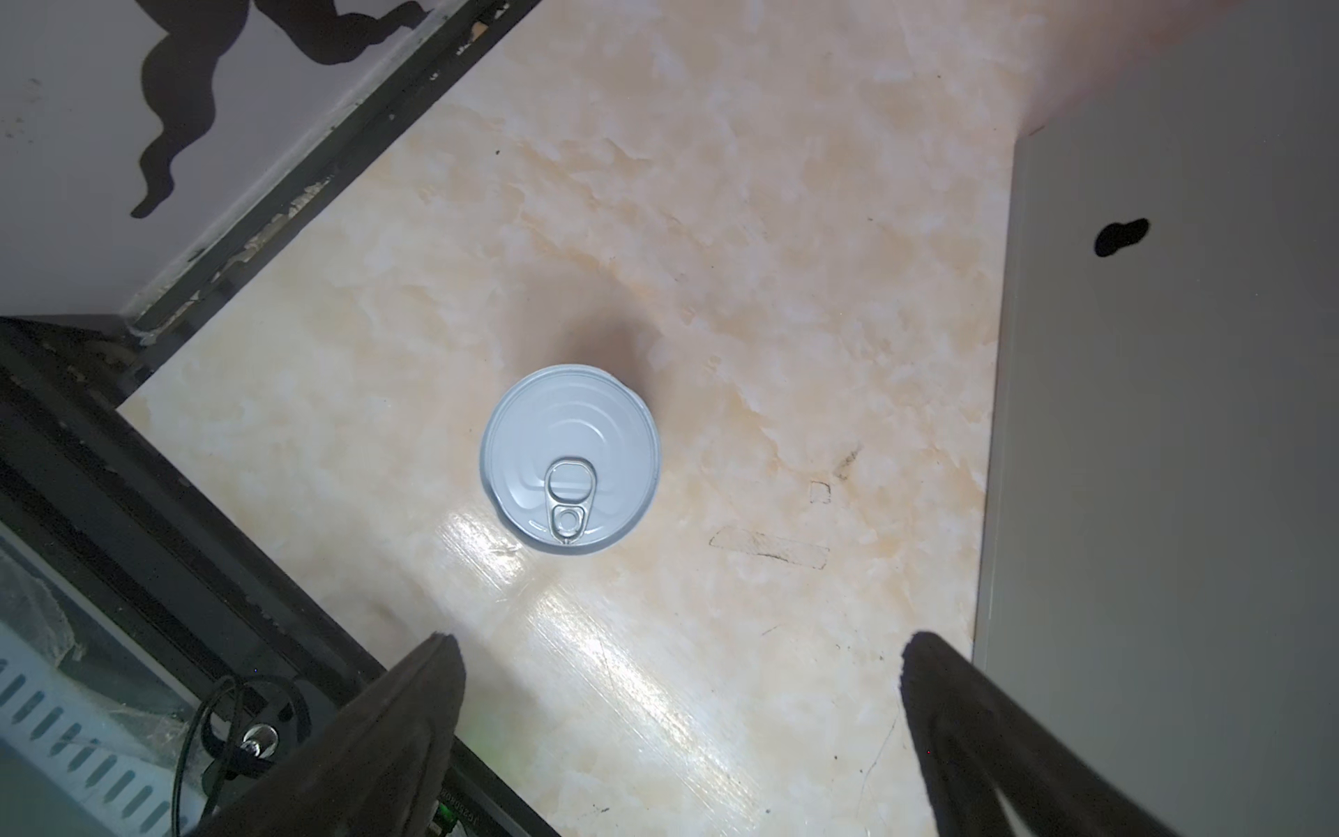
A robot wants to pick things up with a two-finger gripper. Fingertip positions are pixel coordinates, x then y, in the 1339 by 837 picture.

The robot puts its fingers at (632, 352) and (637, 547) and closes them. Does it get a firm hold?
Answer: Yes

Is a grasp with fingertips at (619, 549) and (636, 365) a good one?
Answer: Yes

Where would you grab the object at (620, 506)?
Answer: [[510, 381], [646, 521]]

